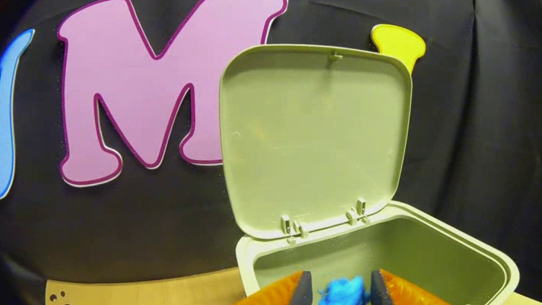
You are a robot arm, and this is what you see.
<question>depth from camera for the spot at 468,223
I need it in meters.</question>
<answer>0.590 m</answer>
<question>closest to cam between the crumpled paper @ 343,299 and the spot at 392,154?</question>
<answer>the crumpled paper @ 343,299</answer>
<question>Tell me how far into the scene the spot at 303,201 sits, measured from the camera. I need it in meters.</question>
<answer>0.224 m</answer>
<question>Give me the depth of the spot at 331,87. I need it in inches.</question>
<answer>7.9 in</answer>
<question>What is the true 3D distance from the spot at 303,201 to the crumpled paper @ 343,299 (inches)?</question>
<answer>5.0 in</answer>
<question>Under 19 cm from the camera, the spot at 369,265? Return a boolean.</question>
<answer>false</answer>
